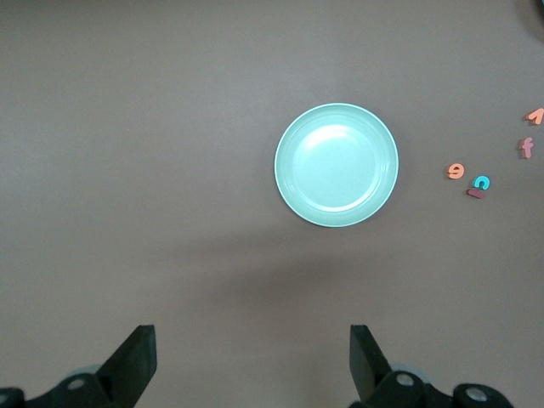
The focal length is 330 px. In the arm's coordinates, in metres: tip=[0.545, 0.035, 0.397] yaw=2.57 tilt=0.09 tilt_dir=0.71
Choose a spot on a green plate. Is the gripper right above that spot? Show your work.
Green plate: pixel (336, 166)
Where the gripper would land: (274, 203)
Offset right in the picture ≈ 0.103 m
Offset up in the picture ≈ 0.062 m
Picture right, in the arm's axes = (cos(yaw), sin(yaw)) = (cos(2.57), sin(2.57)) = (-0.841, 0.541)
Picture up, in the arm's axes = (-sin(yaw), cos(yaw)) = (-0.541, -0.841)
Move = offset right × picture right + offset up × picture up = 0.103 × (-0.841, 0.541) + 0.062 × (-0.541, -0.841) = (-0.120, 0.004) m
Goal = tip + move = (0.545, 0.035) + (-0.120, 0.004) = (0.425, 0.039) m
Distance to move = √((-0.120)² + 0.004²) = 0.120 m
Lined up (within 0.02 m)? 0.120 ≥ 0.02, so no
